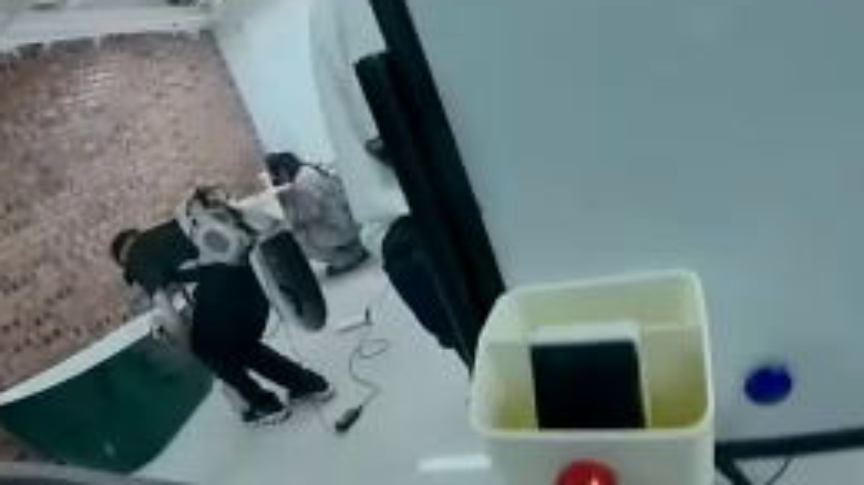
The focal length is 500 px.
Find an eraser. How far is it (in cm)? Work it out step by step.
Location: (589, 380)
Opposite edges: (533, 377), (643, 377)
Apparent span = 643 − 533 = 110 px
Actual span ≈ 5.2 cm
Depth = focal length × actual span / apparent span = 500 × 5.2 / 110 = 23.6 cm
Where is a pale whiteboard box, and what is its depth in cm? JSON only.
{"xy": [666, 473], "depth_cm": 20.8}
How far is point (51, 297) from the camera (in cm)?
252.2
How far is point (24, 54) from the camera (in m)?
2.53
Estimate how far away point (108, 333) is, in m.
2.77
